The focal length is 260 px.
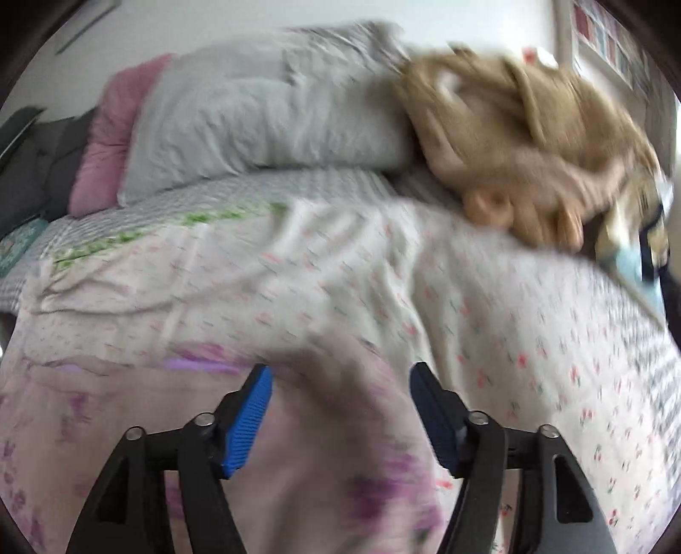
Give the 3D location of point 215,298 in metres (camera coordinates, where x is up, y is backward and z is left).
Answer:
(0.001, -0.286, 0.149)

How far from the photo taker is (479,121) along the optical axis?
41.9 cm

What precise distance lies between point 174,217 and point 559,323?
55.2 centimetres

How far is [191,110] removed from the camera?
0.431 m

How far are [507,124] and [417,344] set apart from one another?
21.29 inches

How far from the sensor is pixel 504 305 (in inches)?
9.16

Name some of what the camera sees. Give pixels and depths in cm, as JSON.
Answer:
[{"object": "grey pillow", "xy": [264, 107], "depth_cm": 44.7}]

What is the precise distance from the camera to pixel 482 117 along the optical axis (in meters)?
0.414

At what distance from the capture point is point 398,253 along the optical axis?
0.320 metres

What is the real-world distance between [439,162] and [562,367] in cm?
43.7

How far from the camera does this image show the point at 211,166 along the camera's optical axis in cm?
50.6

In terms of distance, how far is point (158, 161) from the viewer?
450 millimetres

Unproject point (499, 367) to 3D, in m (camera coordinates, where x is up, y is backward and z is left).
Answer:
(-0.061, -0.199, -0.141)

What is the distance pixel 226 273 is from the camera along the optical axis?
11.61 inches

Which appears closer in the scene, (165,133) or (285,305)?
(285,305)

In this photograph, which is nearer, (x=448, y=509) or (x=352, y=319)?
(x=448, y=509)

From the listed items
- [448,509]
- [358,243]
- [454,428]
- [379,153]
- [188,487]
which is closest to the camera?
[188,487]

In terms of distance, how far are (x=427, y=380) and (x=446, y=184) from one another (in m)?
0.448
